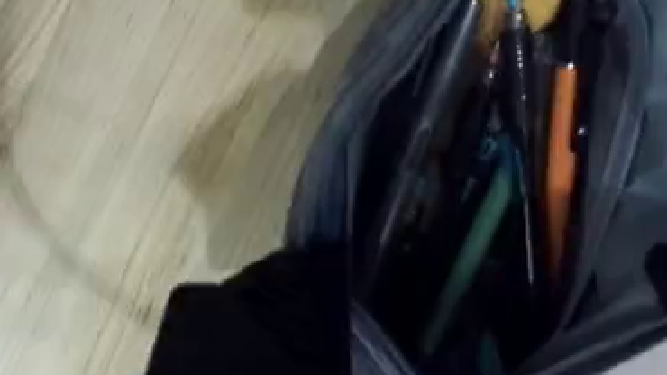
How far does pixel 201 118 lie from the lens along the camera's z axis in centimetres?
27.5

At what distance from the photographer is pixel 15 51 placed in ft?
0.879

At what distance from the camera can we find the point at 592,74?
234 mm

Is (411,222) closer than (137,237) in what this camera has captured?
Yes

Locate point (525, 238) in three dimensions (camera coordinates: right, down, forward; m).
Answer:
(0.074, 0.020, 0.251)

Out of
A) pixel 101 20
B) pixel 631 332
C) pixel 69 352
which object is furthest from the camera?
pixel 69 352

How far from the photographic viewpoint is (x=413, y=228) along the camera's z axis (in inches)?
10.09

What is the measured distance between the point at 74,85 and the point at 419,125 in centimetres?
14.1

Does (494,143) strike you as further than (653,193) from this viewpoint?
Yes

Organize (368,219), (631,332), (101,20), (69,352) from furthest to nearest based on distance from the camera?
(69,352) → (101,20) → (368,219) → (631,332)

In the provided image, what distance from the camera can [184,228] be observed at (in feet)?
0.930

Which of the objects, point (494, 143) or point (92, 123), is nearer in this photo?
point (494, 143)

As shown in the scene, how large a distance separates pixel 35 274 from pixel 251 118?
0.116 metres

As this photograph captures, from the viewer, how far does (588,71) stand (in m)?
0.234

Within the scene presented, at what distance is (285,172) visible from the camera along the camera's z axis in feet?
0.922

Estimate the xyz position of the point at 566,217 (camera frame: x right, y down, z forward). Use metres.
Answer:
(0.088, 0.011, 0.243)

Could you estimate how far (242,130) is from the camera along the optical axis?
0.277m

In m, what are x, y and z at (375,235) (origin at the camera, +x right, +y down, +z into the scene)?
(0.016, 0.018, 0.242)

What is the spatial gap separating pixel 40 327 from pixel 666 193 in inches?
10.11

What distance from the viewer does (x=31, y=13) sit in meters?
0.266

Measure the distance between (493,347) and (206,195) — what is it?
0.441 ft

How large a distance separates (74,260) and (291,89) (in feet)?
0.389

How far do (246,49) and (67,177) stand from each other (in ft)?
0.302
